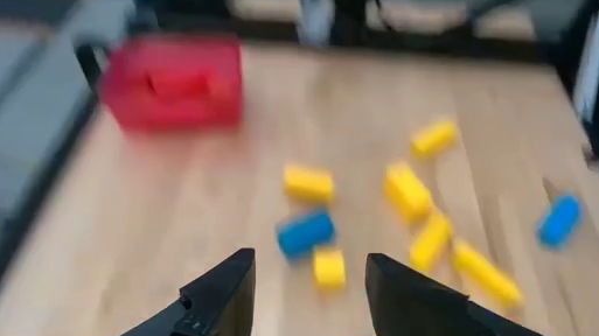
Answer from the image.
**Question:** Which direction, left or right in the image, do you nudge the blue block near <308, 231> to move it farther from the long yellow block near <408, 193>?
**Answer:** left

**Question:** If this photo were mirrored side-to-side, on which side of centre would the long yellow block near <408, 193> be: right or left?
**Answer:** left

